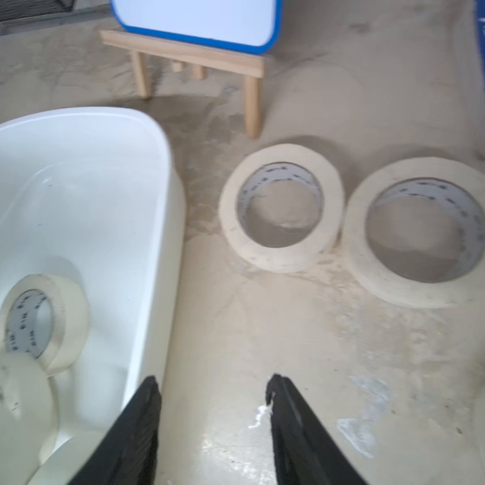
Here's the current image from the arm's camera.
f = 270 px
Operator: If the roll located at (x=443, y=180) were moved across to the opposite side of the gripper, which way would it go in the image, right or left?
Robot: left
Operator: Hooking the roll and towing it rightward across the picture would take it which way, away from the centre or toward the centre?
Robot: away from the centre
